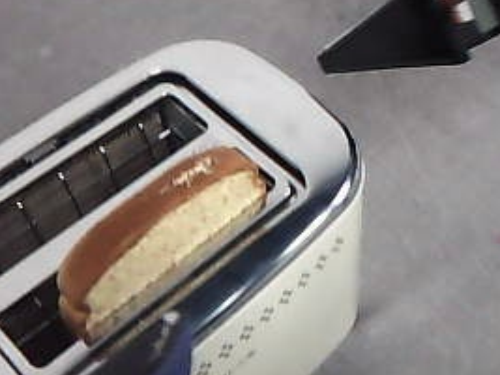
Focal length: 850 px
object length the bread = 104 millimeters
